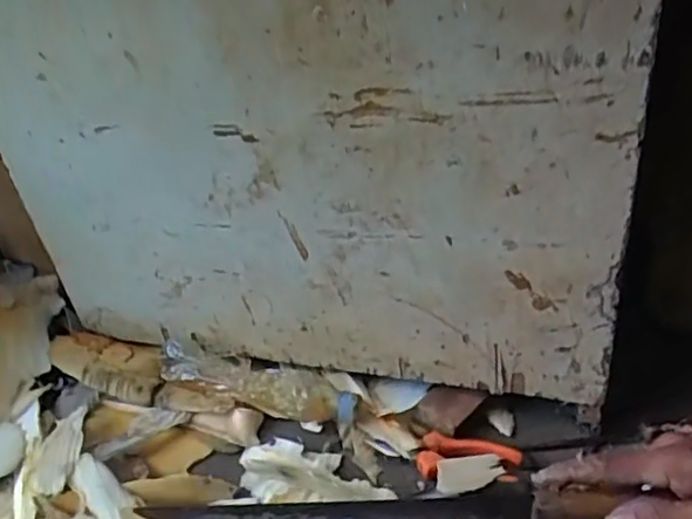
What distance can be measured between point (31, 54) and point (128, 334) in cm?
35.1

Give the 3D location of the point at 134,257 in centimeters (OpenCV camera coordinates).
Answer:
(-22.7, -0.3, 73.0)

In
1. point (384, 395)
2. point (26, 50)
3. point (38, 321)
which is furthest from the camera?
point (38, 321)

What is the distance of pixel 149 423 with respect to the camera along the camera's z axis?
737 millimetres

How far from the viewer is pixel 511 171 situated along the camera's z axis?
1.804 ft

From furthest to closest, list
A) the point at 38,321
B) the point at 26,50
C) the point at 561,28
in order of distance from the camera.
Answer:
the point at 38,321 > the point at 26,50 > the point at 561,28

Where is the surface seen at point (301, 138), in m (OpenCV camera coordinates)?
(-0.038, -0.101, 0.579)

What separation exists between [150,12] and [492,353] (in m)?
0.43

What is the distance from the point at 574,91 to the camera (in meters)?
0.49

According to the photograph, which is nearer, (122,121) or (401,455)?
(122,121)

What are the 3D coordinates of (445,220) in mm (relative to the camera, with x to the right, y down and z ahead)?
(85, -33, 595)

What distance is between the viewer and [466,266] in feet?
2.04

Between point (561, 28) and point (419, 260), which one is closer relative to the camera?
point (561, 28)

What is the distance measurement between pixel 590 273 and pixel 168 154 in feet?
1.27

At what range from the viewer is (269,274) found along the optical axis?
0.69 m

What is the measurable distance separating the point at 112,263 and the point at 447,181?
15.16 inches

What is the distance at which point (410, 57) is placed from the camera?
0.51m

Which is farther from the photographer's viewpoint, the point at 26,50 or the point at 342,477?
the point at 342,477

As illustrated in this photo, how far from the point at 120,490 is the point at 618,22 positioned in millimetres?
582

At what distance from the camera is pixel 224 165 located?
61.3 cm

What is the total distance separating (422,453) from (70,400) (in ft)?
1.34

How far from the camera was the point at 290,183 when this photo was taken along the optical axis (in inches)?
24.17

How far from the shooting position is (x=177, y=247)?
0.70 meters
